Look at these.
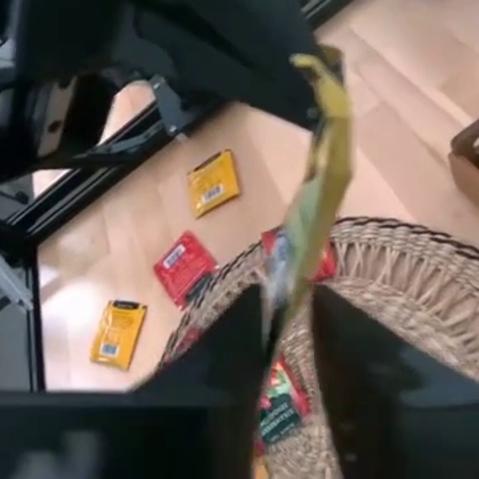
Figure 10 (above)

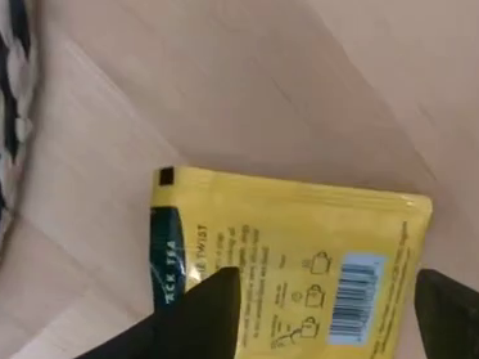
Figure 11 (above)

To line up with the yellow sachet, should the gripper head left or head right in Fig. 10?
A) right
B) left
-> B) left
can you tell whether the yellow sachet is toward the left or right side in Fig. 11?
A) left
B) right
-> B) right
